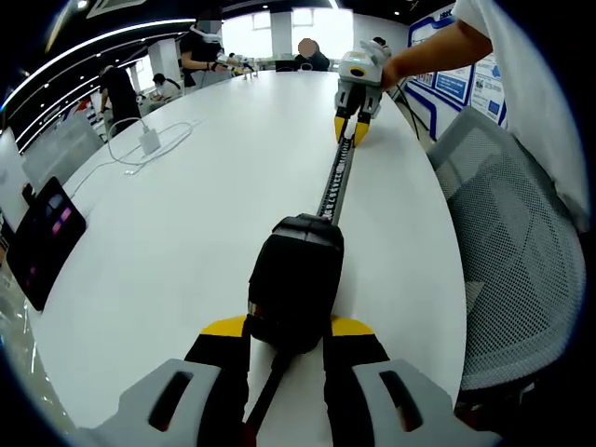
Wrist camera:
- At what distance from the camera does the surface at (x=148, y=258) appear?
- Approx. 18.4 cm.
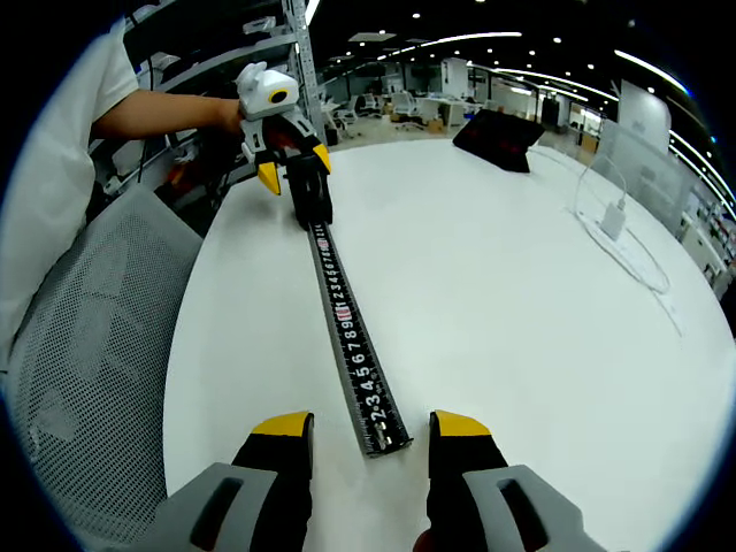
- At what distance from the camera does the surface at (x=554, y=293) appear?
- Approx. 17.7 cm.
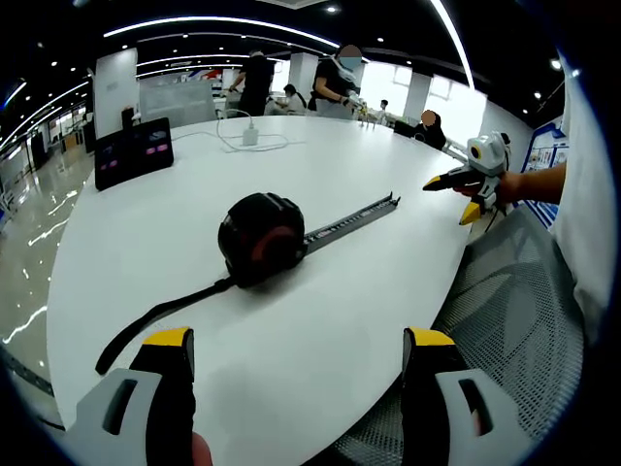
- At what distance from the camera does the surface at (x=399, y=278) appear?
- Approx. 24.3 cm.
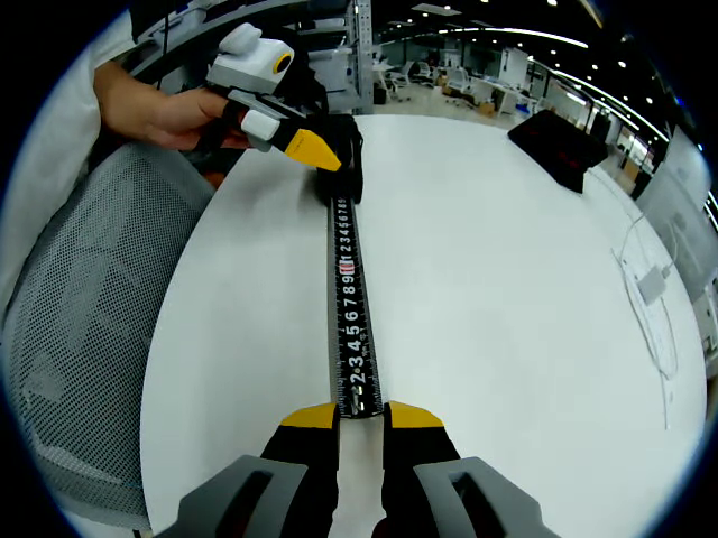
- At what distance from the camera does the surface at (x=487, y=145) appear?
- Approx. 34.8 cm.
